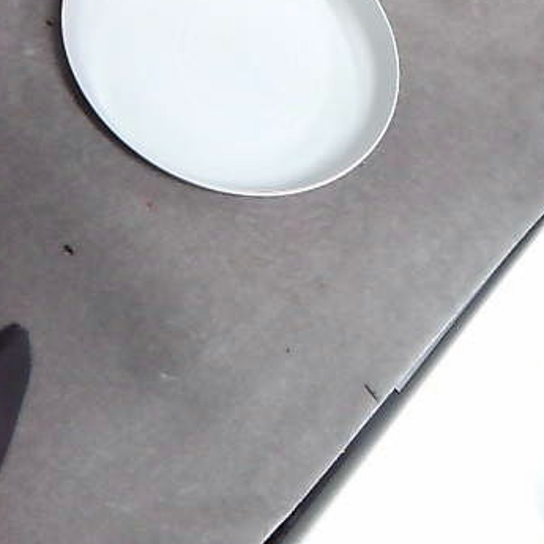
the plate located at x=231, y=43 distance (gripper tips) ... 12 in.
